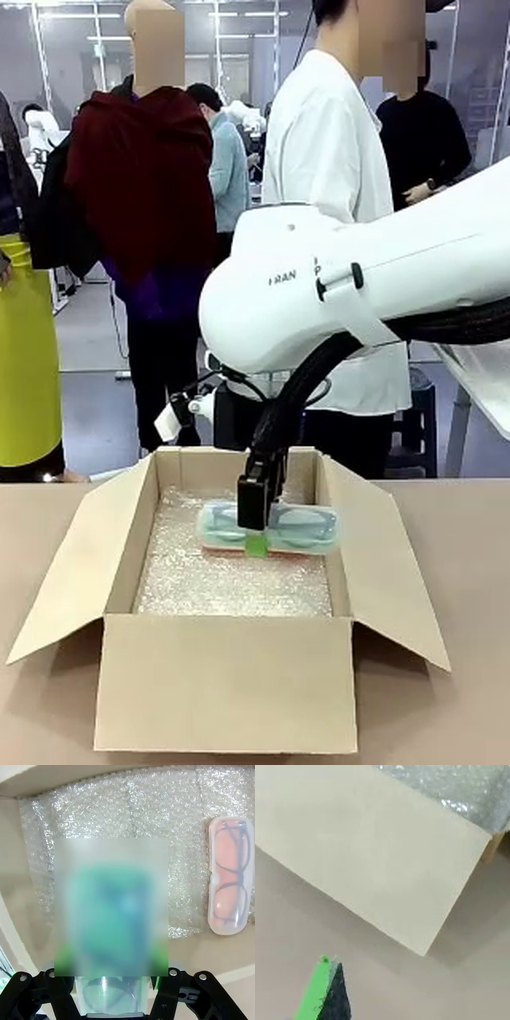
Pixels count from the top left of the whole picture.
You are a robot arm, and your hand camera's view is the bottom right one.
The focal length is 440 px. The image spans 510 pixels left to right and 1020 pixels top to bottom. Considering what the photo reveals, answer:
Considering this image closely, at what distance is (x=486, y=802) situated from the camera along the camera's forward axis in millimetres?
421

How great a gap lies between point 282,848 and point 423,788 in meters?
0.151

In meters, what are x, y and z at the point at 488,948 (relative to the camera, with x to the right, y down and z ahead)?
(0.101, 0.055, 0.418)

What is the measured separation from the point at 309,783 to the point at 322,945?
0.160m

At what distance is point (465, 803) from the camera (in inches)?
16.73

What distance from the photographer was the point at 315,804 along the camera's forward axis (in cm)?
38.7

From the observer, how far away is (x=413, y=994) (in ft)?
1.390

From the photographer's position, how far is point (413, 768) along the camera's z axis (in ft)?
1.442

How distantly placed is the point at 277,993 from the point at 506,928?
0.240 metres

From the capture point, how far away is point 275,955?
451 millimetres

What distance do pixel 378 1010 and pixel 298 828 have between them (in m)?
0.190

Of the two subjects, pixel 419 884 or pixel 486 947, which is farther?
pixel 486 947

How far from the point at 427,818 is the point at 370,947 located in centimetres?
15.2

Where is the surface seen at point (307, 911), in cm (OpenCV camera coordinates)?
(-7.7, 2.0, 45.2)

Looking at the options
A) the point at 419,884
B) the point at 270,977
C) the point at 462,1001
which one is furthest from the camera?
the point at 270,977

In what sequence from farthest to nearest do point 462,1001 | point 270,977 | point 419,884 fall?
1. point 270,977
2. point 462,1001
3. point 419,884

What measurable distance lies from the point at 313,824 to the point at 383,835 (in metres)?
0.071

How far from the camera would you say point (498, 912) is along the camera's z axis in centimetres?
42.1

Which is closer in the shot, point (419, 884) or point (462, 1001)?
point (419, 884)

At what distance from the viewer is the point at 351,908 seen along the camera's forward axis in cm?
41.0

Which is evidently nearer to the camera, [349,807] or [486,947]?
[349,807]

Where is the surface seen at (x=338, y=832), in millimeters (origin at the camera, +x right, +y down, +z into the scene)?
(-39, -51, 387)

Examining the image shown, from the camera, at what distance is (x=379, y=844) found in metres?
0.372
